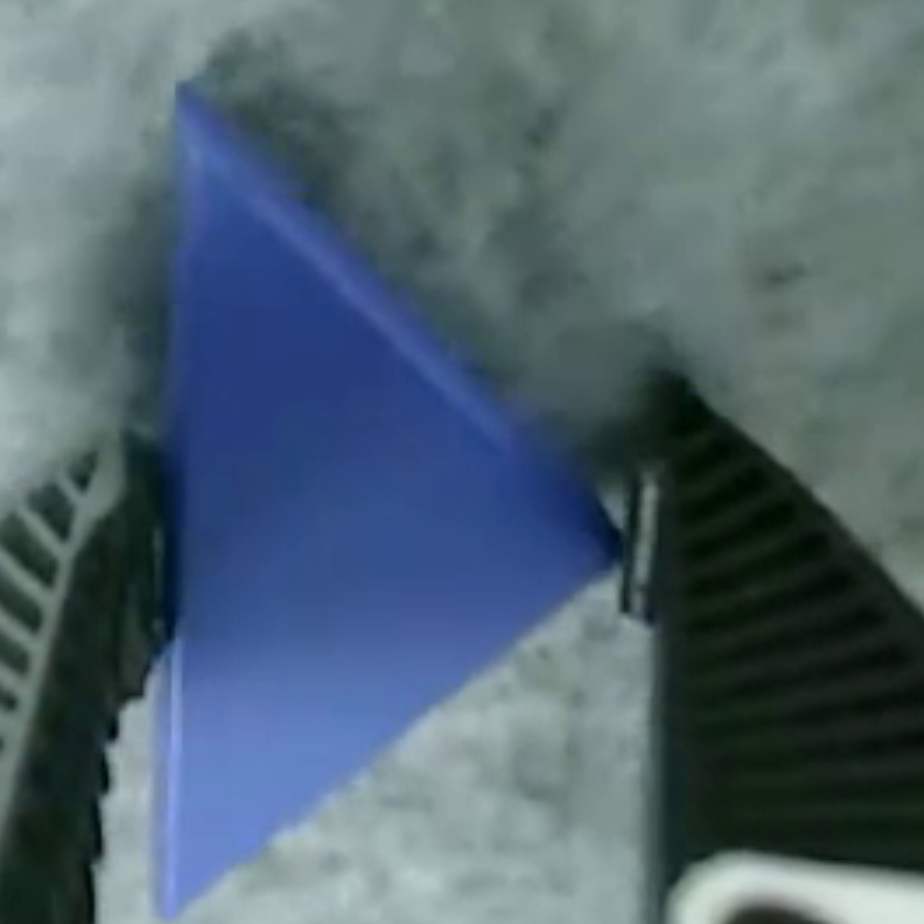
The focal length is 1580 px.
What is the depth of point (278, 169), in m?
0.112
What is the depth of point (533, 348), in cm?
11.8
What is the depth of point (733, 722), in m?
0.092
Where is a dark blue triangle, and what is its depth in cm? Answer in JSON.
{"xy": [316, 530], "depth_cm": 11.7}
